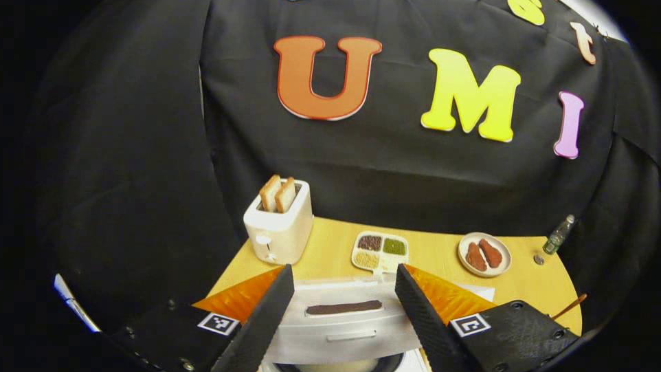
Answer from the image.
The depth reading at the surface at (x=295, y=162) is 0.664 m.
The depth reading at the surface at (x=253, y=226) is 0.427 m.
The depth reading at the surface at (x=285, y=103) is 0.585 m.
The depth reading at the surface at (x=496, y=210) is 0.619 m.
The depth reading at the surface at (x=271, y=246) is 0.446 m.
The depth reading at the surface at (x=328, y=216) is 0.735 m.
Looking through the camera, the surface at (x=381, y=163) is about 0.626 m away.
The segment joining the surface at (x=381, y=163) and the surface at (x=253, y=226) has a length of 0.403 m.
